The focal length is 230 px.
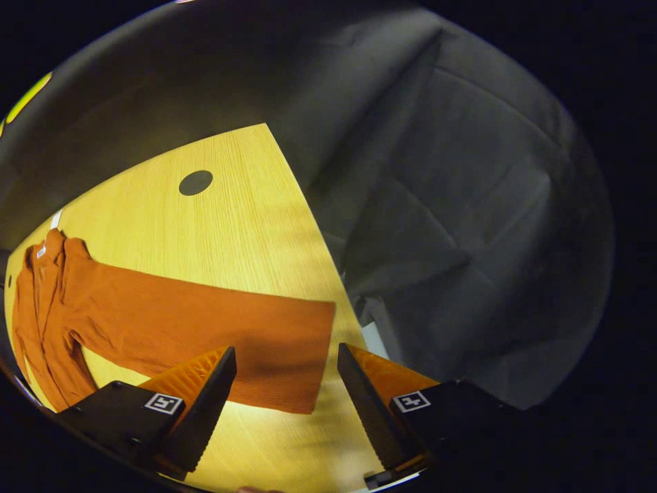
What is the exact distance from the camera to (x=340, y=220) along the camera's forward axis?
2.465ft

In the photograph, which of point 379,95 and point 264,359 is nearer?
point 264,359

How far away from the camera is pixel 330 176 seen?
22.27 inches

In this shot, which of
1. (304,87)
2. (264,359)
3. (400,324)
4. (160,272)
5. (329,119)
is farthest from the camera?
(400,324)

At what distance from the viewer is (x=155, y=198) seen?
252mm

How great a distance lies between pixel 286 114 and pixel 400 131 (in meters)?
0.262

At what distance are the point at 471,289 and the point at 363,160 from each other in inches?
17.33

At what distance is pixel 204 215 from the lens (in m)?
0.244

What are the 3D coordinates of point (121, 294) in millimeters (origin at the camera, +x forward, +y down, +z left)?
(169, 66, 243)

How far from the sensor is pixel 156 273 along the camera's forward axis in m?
0.194

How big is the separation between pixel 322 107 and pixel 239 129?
17.7cm

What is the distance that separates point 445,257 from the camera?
48.1 cm

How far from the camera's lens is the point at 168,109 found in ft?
0.735

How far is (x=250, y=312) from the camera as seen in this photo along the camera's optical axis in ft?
0.625

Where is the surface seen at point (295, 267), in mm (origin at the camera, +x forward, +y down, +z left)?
(223, 24, 34)

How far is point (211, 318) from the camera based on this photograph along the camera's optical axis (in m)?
0.180

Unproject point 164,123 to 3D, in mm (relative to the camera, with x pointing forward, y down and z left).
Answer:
(249, -258, 274)

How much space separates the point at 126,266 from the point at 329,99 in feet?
1.539

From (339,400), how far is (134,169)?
0.540m

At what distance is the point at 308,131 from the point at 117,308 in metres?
0.489

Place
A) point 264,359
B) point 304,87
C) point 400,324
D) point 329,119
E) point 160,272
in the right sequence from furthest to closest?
point 400,324
point 329,119
point 304,87
point 160,272
point 264,359

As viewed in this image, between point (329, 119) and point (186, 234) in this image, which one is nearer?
point (186, 234)

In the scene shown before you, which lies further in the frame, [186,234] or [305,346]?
[186,234]
